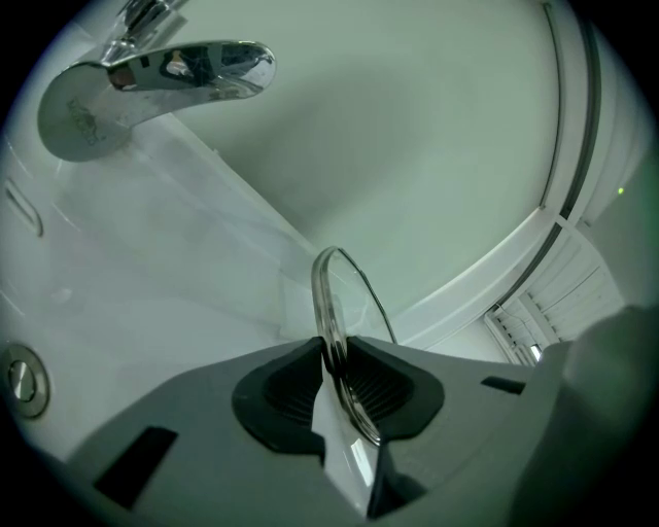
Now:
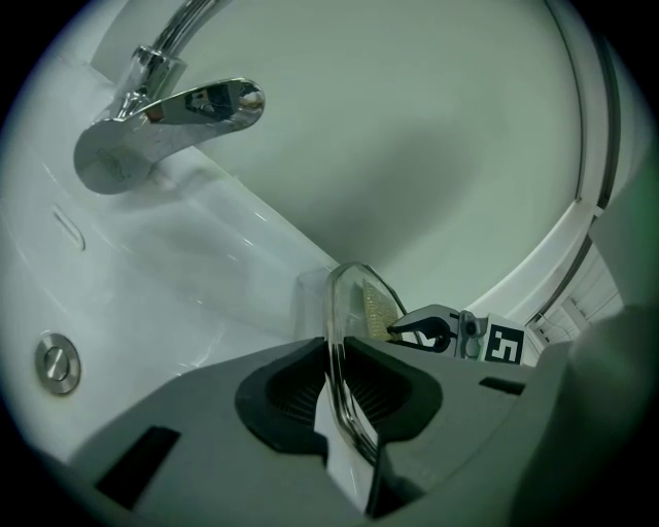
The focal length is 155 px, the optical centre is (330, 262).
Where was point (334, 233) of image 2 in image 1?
[313, 219]
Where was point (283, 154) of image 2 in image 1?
[268, 133]
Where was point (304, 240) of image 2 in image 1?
[287, 226]
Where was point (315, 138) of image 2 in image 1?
[305, 119]
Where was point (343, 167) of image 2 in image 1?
[329, 153]
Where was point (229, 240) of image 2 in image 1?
[207, 222]
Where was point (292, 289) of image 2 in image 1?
[274, 277]
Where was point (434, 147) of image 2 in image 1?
[420, 145]
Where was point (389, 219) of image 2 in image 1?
[369, 210]
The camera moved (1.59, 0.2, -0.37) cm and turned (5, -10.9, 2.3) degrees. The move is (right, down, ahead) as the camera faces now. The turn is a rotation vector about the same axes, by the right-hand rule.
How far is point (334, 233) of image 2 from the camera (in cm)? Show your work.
In image 1: (313, 219)
Lens distortion: small
Corrected for the turn = (313, 219) rotated by (-5, 10.9, -2.3) degrees = (341, 234)
Disparity in x = 341 − 334 = 7 px, too small to triangulate
Depth ≈ 33.6 cm
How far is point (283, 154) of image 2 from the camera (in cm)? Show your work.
In image 1: (268, 133)
Lens distortion: too large to triangulate
Depth ≈ 23.2 cm
